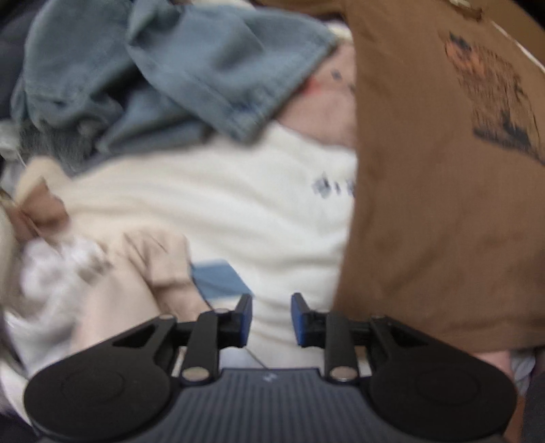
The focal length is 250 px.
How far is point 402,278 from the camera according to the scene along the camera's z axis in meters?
0.190

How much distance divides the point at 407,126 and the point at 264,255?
19.5 cm

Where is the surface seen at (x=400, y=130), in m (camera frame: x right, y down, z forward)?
(0.131, -0.114, 0.213)

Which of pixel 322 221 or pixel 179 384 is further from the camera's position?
pixel 322 221

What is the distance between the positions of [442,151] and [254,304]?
0.791 ft

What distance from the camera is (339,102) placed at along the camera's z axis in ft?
0.719

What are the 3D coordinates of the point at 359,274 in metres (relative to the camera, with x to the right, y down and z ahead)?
(0.070, 0.023, 0.192)

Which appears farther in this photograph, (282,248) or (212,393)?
(282,248)

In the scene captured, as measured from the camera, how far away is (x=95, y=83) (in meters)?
0.167

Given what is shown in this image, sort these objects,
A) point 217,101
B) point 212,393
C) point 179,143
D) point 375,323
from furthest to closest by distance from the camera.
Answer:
point 179,143 → point 217,101 → point 375,323 → point 212,393

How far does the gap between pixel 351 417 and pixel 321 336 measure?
0.054 m

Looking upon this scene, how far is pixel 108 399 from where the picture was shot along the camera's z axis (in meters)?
0.043

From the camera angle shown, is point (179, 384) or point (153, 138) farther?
point (153, 138)

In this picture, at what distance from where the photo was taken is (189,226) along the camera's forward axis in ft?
0.681

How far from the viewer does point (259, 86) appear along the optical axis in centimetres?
19.6

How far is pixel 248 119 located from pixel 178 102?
0.062 m

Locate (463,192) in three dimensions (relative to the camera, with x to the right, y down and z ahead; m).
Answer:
(0.195, -0.054, 0.200)

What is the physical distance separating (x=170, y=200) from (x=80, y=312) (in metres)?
0.122

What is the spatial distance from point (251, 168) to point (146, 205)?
0.100 m

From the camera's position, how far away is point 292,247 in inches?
7.79

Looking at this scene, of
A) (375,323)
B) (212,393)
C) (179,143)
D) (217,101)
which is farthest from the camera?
(179,143)

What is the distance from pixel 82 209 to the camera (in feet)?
0.667

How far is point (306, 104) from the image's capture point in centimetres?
22.0
